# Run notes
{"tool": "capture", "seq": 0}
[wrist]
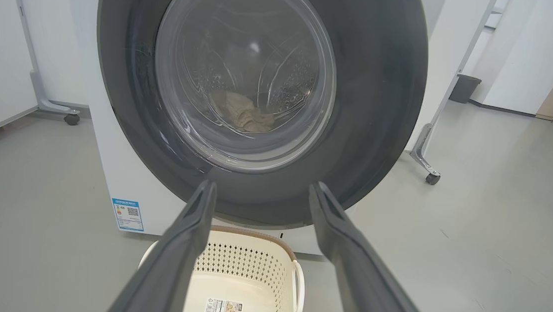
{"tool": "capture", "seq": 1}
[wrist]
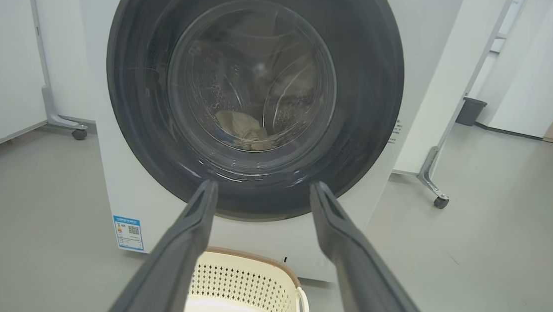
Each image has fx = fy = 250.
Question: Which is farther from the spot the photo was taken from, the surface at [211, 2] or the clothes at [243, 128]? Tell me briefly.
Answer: The farther one is the clothes at [243, 128].

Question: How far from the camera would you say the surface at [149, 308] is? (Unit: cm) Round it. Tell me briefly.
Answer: The depth is 6 cm.

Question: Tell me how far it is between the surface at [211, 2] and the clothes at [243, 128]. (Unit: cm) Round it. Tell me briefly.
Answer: My estimate is 23 cm.

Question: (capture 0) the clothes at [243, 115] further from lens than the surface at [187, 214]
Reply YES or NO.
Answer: YES.

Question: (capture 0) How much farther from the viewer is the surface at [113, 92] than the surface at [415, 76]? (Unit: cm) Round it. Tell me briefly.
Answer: Approximately 14 cm.

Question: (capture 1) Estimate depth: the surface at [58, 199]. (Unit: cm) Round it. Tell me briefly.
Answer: About 77 cm from the camera.

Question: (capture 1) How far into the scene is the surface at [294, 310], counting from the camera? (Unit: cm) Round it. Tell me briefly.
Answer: Approximately 46 cm.

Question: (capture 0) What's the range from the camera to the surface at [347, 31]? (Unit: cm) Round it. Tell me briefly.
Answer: The camera is 28 cm from the surface at [347, 31].

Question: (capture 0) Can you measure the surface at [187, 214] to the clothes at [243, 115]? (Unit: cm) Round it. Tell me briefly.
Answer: Around 41 cm, point to point.

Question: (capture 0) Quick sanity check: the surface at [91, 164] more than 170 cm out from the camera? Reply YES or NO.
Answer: NO.

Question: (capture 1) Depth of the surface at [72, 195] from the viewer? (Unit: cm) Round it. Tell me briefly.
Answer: 80 cm from the camera.

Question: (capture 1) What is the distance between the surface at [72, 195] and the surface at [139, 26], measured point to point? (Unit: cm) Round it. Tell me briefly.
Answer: Approximately 75 cm.

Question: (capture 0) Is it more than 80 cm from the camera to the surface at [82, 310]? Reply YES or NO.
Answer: NO.

